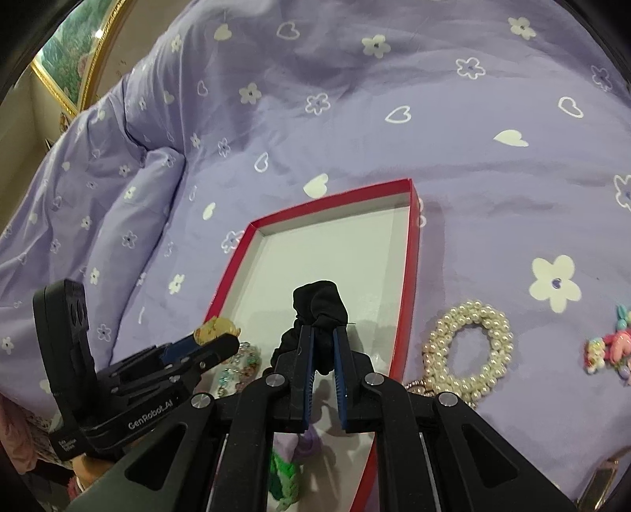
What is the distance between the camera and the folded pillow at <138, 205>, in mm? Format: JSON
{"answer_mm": 488}
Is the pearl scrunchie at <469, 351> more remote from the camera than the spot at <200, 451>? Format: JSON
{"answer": true}
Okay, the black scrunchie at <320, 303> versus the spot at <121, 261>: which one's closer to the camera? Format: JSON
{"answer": "black scrunchie at <320, 303>"}
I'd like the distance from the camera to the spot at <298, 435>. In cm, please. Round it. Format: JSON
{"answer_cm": 12}
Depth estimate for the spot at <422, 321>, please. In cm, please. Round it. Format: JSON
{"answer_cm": 15}
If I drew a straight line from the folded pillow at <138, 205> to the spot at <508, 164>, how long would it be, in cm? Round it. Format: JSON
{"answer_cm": 73}
